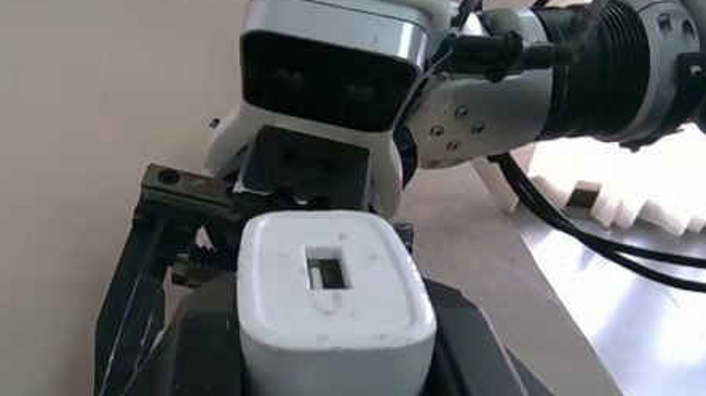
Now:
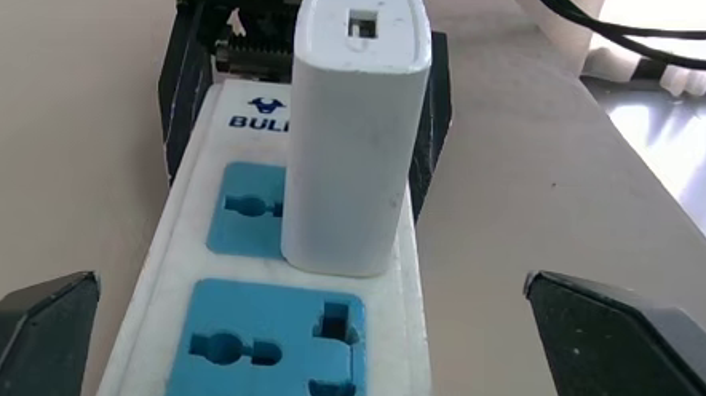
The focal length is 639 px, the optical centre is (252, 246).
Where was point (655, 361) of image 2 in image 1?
on the gripper
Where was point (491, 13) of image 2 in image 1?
[458, 198]
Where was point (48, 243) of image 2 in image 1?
out of view
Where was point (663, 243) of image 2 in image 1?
out of view
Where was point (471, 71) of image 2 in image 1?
[442, 272]
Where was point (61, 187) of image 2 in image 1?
out of view
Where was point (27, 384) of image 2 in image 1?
on the gripper
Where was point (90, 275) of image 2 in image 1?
on the gripper
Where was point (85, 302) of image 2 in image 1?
on the gripper
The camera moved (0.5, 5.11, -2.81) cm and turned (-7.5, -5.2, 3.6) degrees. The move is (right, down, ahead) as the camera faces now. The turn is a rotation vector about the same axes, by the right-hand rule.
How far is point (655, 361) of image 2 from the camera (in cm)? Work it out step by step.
Match in image 1: it moves with the camera, so can't triangulate
Depth by eye ≈ 7.2 cm
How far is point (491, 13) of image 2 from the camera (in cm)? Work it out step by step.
Match in image 1: (458, 198)
Lens distortion: small
Without the rotation = (458, 198) rotated by (7.5, 5.2, -3.6) degrees = (523, 94)
Parallax in y = 94 - 13 = 81 px
Pixels from centre = 94 - 246 = -152 px
Depth = (focal length * move down - pixels from centre * move ahead) / parallax = (639 * 5.11 - (-152) * (-2.81)) / 81 = (3265.29 - 427.12) / 81 = 2838.17 / 81 = 35.0 cm
